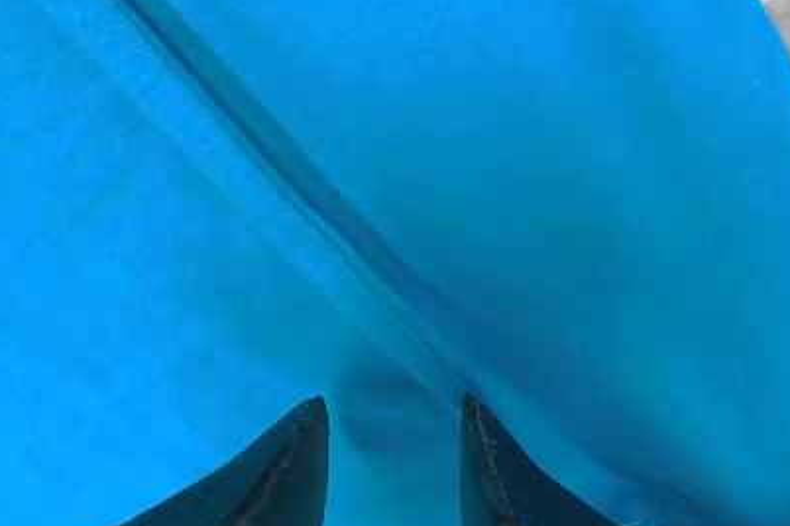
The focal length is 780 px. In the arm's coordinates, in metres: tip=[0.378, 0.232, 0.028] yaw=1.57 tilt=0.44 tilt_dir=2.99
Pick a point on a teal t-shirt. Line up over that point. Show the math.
Teal t-shirt: at (168, 150)
Spot straight below the gripper: (389, 387)
Gap right in the picture ≈ -0.038 m
Gap up in the picture ≈ 0.050 m
Picture right, in the arm's axes = (cos(yaw), sin(yaw)) = (cos(1.57), sin(1.57)) = (0.001, 1.000)
Picture up, in the arm's axes = (-sin(yaw), cos(yaw)) = (-1.000, 0.001)
Move = gap right · picture right + gap up · picture up = -0.038 · (0.001, 1.000) + 0.050 · (-1.000, 0.001) = (-0.050, -0.038) m
Target = tip + move = (0.378, 0.232) + (-0.050, -0.038) = (0.328, 0.194) m
Length of the move = √((-0.050)² + (-0.038)²) = 0.063 m
Lined up before the move (within 0.02 m)? 0.063 ≥ 0.02, so no
